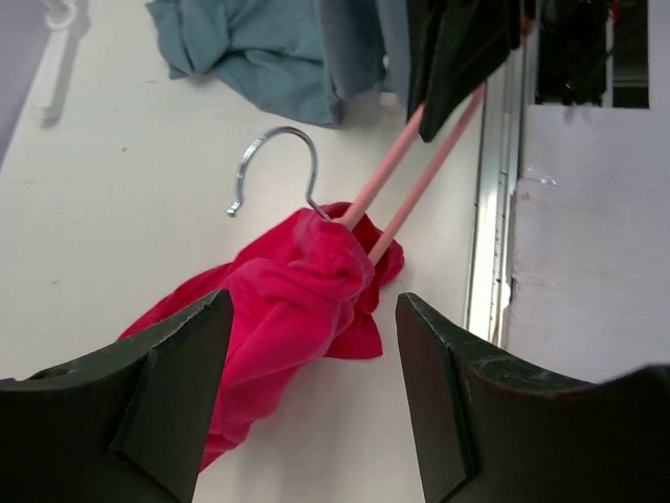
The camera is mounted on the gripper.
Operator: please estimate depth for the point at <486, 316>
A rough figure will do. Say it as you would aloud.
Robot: forty-three centimetres
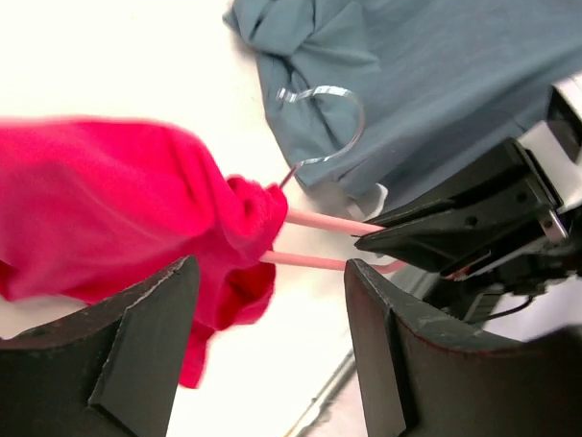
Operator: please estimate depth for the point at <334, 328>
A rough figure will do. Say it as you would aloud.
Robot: forty-seven centimetres
